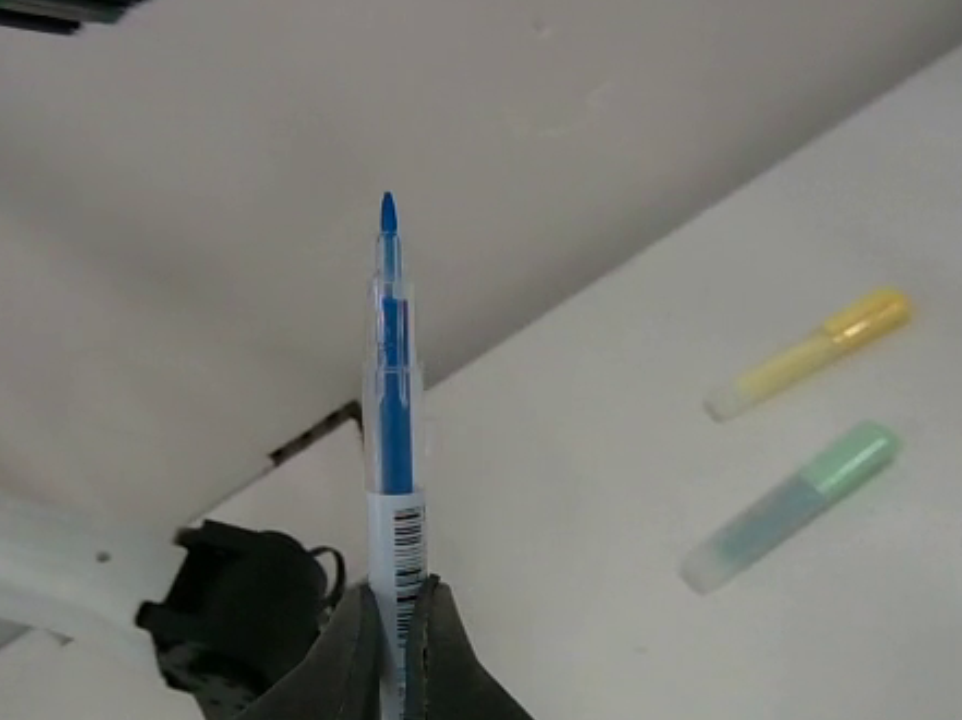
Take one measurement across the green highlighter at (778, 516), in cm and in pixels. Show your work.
Actual size ~ 12.1 cm
Opposite edges: (690, 584), (889, 431)
Apparent size = sqrt((889 - 690)**2 + (584 - 431)**2) = 251 px
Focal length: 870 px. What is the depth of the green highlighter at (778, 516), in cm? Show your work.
Distance = focal length * actual size / apparent size = 870 * 12.1 / 251 = 41.9 cm
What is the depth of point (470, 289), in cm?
70.1
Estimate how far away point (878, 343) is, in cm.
47.5
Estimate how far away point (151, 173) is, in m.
0.608
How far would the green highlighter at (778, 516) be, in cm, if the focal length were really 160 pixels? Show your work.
Distance = focal length * actual size / apparent size = 160 * 12.1 / 251 = 7.7 cm
